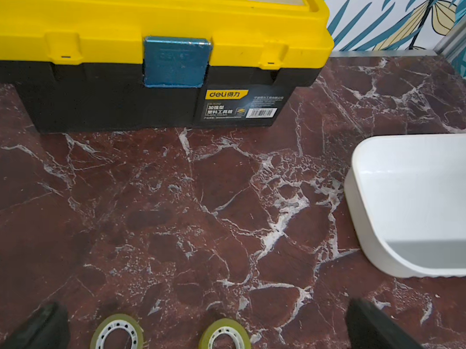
axial distance tip to the toolbox at [135, 27] = 9 in
the toolbox at [135, 27] left-right relation to gripper = left
wrist frame vert delta from the gripper axis to the toolbox at [135, 27] = 2 in up
